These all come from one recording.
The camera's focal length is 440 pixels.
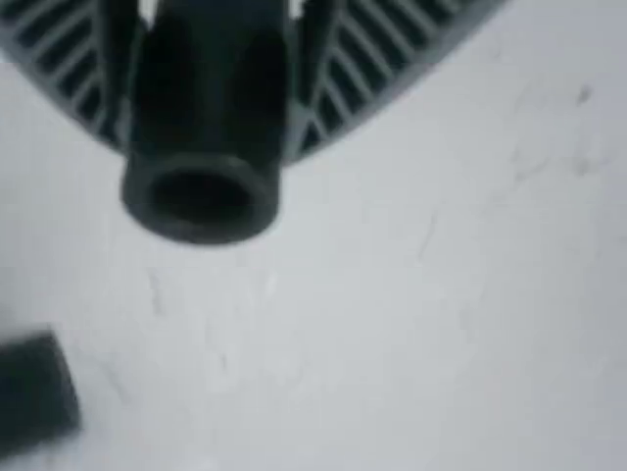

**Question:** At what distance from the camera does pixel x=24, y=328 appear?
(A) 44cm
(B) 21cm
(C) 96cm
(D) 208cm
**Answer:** B

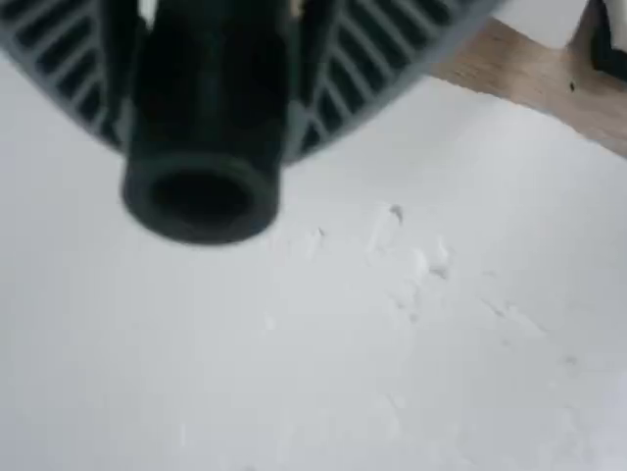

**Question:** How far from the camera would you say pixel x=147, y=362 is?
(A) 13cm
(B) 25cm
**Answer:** B

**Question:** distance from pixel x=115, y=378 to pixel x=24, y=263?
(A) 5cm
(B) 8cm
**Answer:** B

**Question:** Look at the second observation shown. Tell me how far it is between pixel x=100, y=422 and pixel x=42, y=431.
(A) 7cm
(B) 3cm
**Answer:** B

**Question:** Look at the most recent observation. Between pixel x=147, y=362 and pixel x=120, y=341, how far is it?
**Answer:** 2cm

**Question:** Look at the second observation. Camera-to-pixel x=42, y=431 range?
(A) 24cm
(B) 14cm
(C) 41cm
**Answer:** A

